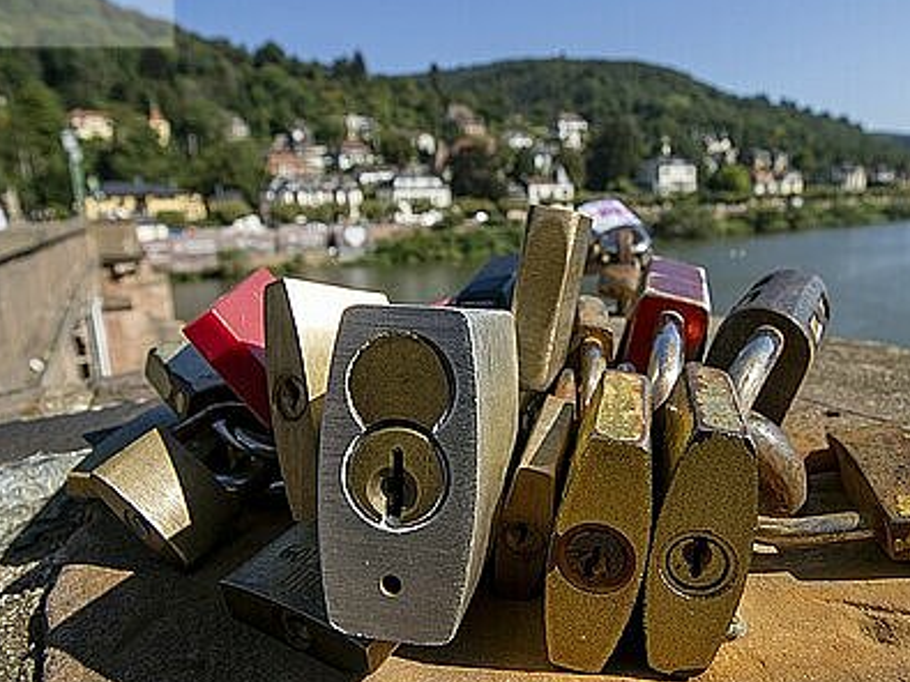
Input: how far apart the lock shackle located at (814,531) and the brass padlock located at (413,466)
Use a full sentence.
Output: In the real scene, the lock shackle located at (814,531) and the brass padlock located at (413,466) are separated by 8.9 cm, point to point.
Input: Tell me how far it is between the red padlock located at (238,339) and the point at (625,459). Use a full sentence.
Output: Between the red padlock located at (238,339) and the point at (625,459), the distance is 10.1 cm.
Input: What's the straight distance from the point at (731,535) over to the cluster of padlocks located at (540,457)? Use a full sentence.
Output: The vector from the point at (731,535) to the cluster of padlocks located at (540,457) has a length of 3.6 cm.
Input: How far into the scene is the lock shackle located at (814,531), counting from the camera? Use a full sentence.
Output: In this image, the depth of the lock shackle located at (814,531) is roughly 18.6 cm.
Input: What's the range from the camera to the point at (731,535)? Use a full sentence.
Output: The depth of the point at (731,535) is 15.1 cm.
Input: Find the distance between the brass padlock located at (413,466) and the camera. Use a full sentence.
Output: Looking through the camera, the brass padlock located at (413,466) is about 13.9 cm away.
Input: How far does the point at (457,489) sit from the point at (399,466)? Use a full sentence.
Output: The direct distance between the point at (399,466) and the point at (457,489) works out to 0.9 cm.
